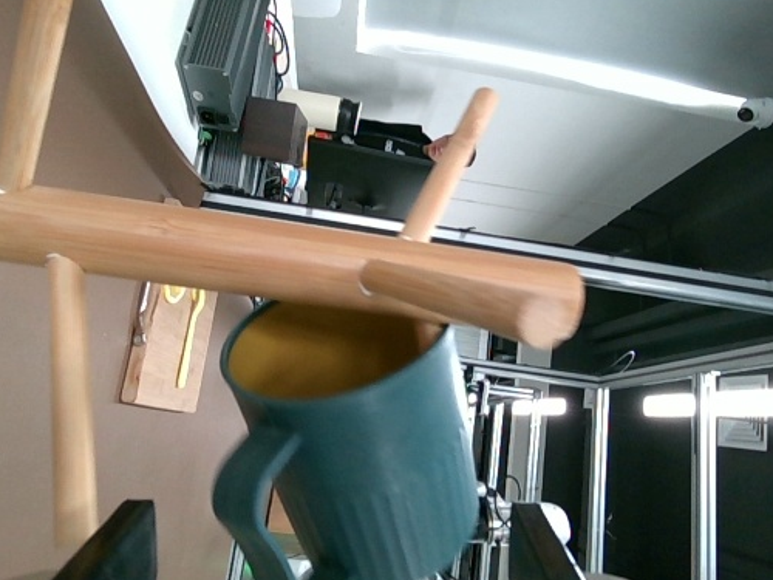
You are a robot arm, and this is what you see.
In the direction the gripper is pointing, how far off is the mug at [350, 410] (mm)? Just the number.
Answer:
16
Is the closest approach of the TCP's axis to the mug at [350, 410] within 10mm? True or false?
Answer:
False
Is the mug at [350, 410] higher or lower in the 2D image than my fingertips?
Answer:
Higher
